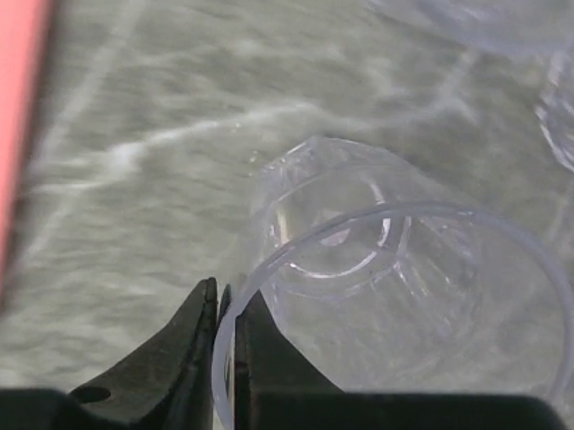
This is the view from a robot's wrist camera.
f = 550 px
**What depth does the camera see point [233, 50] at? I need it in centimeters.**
Close to 21.3 cm.

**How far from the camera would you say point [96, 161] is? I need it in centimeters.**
About 21.9 cm from the camera.

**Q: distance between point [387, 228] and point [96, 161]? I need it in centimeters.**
Just about 12.9 cm.

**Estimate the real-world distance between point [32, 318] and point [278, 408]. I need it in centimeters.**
They're about 23.8 cm apart.

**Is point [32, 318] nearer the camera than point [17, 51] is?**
no

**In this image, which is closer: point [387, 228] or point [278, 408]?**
Pretty sure it's point [278, 408].

